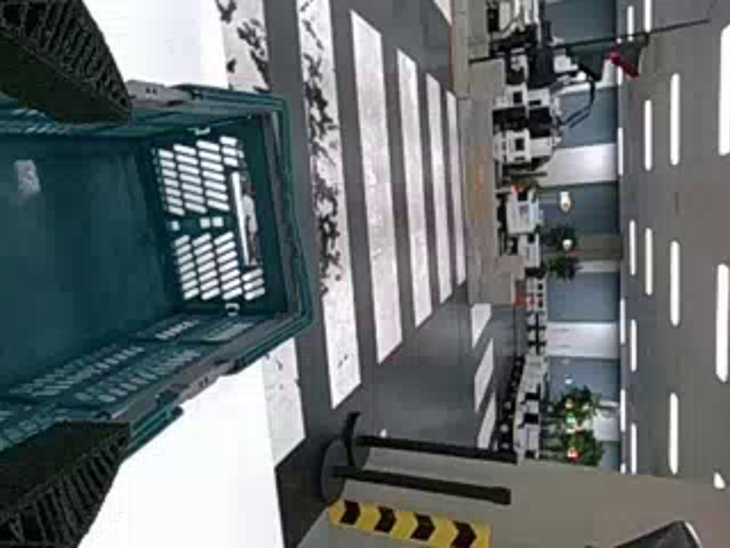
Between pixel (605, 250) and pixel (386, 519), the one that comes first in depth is pixel (386, 519).
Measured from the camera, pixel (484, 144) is 737 cm away.
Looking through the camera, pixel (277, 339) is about 40 cm away.
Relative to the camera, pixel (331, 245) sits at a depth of 268 cm.
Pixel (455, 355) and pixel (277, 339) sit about 544 cm from each other.
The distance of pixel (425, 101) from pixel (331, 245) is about 260 cm.
